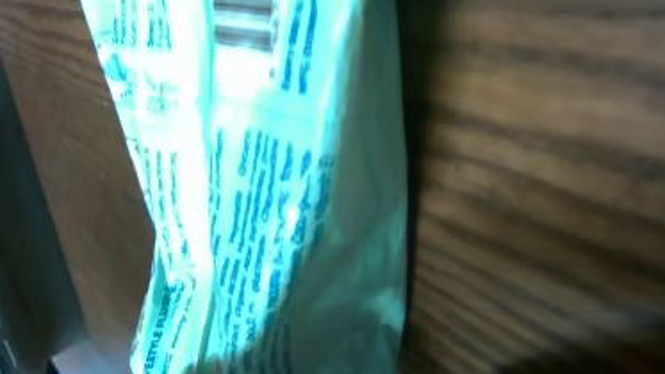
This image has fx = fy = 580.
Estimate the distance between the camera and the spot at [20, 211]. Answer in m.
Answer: approx. 0.337 meters
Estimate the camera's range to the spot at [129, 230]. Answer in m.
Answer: approx. 0.224 meters
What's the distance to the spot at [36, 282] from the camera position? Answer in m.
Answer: approx. 0.351 meters
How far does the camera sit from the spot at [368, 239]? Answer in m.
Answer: approx. 0.082 meters
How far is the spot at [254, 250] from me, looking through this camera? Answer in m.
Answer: approx. 0.076 meters
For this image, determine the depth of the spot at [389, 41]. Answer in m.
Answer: approx. 0.077 meters
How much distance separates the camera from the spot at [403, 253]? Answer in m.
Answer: approx. 0.090 meters
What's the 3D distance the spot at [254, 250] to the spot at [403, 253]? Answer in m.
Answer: approx. 0.026 meters
